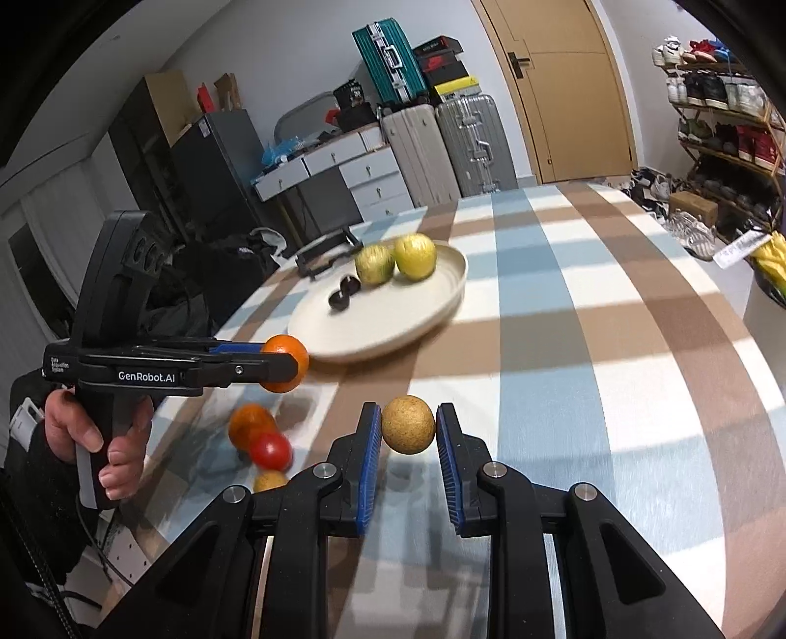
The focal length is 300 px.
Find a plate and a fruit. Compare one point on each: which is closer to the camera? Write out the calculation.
Plate: pixel (386, 318), depth ~ 30.9 cm
Fruit: pixel (407, 420), depth ~ 12.5 cm
Comparison: 12.5 < 30.9
Closer: fruit
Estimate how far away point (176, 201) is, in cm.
197.3
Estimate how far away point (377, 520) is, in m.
0.153
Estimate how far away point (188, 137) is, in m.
1.473
